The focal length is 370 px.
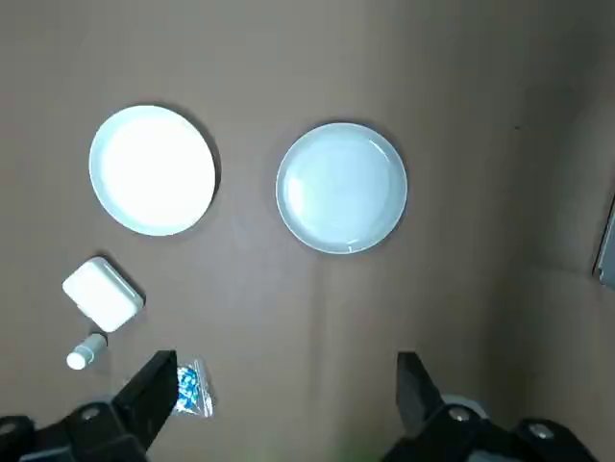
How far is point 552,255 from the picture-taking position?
55.5 centimetres

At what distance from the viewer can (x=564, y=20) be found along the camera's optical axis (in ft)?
1.564

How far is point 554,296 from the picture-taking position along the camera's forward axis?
57.1cm

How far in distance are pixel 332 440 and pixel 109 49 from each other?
70.9 cm

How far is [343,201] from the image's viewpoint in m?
0.544

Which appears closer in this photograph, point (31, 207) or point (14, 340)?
point (31, 207)

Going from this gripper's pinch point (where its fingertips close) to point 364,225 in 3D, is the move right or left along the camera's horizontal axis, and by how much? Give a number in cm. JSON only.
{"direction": "right", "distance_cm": 9.0}

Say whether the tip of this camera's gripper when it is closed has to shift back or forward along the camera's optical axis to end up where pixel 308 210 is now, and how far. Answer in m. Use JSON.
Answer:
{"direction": "forward", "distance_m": 0.391}

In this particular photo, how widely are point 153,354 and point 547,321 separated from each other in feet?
2.111

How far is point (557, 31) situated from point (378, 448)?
69.5 cm

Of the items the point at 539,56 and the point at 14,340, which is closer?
the point at 539,56

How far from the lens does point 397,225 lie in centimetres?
55.3

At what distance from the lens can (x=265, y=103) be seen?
51.8cm

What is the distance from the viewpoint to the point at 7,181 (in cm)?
56.0

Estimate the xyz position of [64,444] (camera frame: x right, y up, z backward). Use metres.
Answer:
(-0.058, -0.049, -0.087)

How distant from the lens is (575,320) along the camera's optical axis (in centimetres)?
58.0

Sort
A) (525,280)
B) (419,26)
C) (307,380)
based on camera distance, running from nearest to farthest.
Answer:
1. (419,26)
2. (525,280)
3. (307,380)

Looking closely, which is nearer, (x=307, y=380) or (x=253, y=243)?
(x=253, y=243)

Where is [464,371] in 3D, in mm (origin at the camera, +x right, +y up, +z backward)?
(256, -222, -610)

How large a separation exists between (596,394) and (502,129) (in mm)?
468

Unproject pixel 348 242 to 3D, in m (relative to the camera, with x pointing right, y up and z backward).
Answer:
(0.058, -0.008, -0.556)

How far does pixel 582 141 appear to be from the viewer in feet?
1.683

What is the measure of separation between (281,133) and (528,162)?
0.353 meters

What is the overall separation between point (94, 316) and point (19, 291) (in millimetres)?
150

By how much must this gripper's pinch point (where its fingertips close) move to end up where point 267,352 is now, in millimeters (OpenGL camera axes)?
(-61, -142, -461)

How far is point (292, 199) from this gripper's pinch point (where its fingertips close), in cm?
40.1

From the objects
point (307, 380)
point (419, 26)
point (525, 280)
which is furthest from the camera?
point (307, 380)
